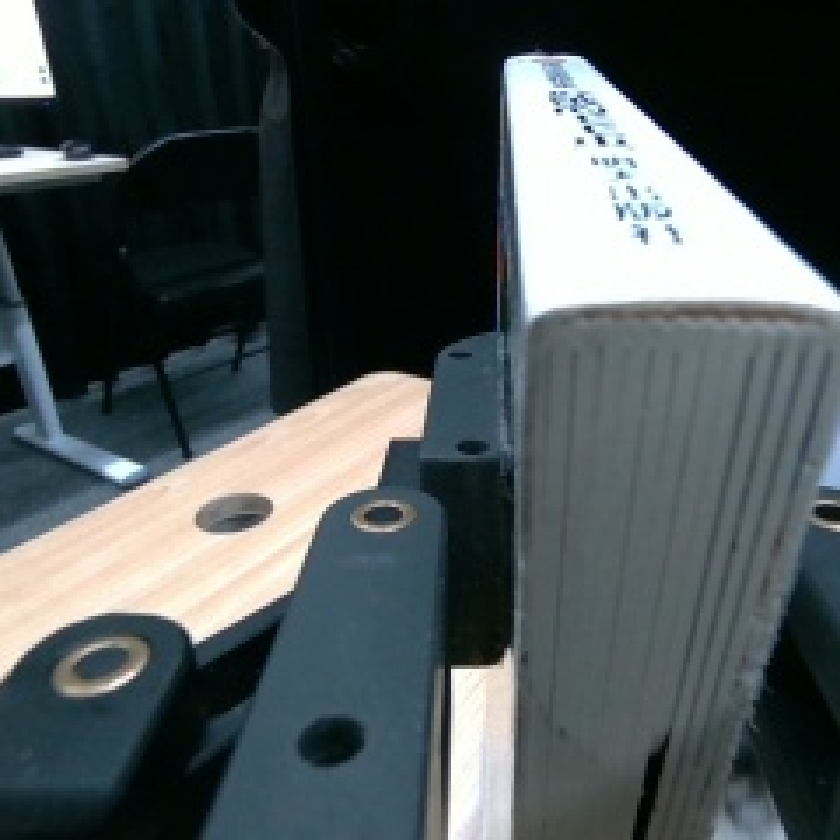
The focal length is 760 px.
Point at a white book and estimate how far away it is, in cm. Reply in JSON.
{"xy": [680, 337], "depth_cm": 4.9}
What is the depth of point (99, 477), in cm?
177.7
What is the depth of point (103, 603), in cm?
41.5
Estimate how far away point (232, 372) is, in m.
2.341
